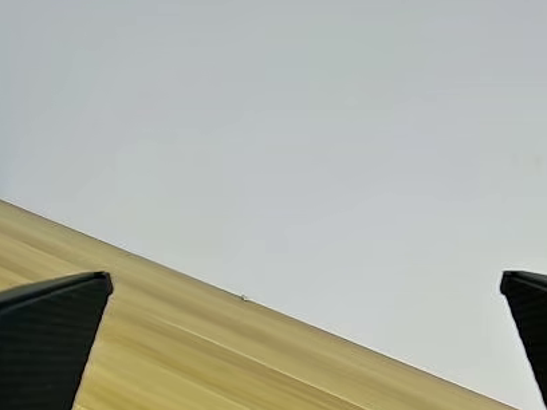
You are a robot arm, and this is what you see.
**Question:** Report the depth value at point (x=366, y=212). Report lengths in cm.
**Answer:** 71.7 centimeters

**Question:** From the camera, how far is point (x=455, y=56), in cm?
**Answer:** 64.7 centimeters

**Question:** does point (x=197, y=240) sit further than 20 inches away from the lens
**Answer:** yes

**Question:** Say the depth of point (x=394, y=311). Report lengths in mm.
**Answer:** 716 millimeters

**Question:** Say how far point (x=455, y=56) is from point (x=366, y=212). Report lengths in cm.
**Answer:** 28.4 centimeters

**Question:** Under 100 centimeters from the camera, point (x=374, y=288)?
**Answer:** yes

